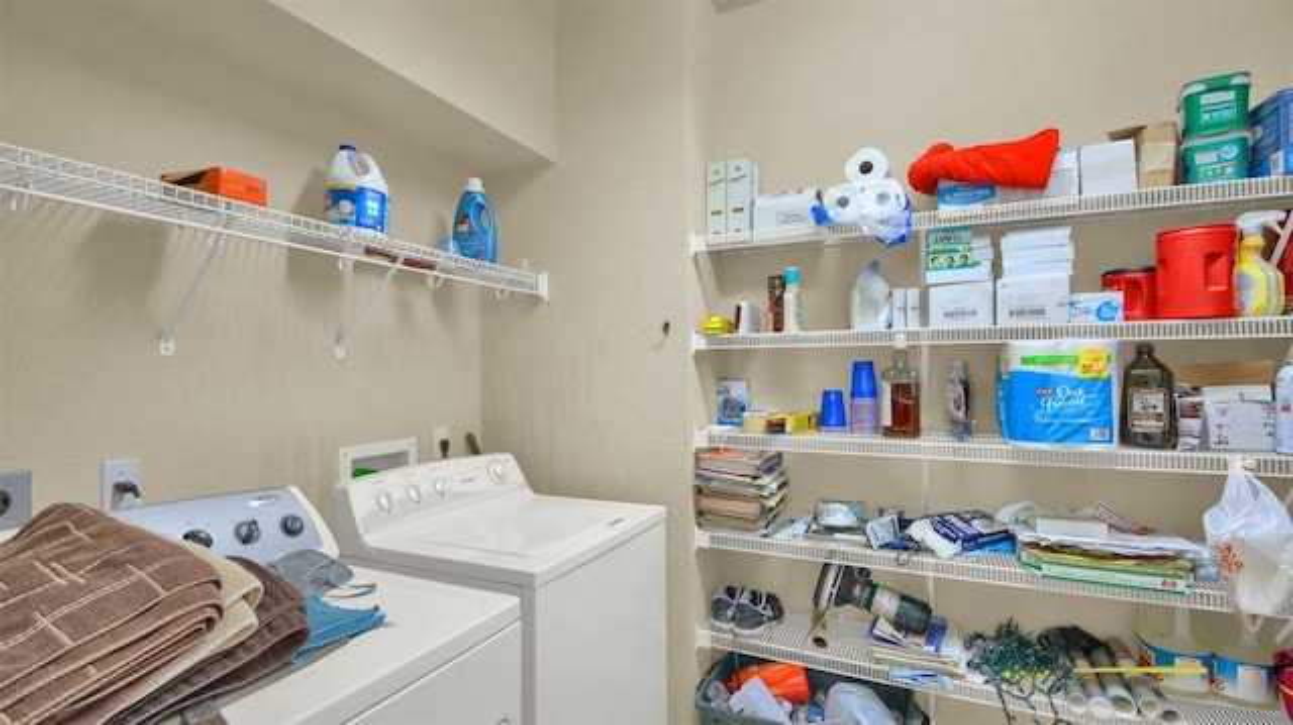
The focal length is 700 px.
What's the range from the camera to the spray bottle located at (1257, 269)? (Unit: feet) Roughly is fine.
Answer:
6
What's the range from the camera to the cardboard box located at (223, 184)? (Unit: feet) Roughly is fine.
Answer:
5
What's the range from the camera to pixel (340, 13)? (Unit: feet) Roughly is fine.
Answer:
6
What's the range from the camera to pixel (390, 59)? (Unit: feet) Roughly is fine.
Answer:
6
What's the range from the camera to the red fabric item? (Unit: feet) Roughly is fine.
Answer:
7
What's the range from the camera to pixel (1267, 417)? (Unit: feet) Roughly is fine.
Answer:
6
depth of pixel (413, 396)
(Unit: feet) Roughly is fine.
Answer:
8
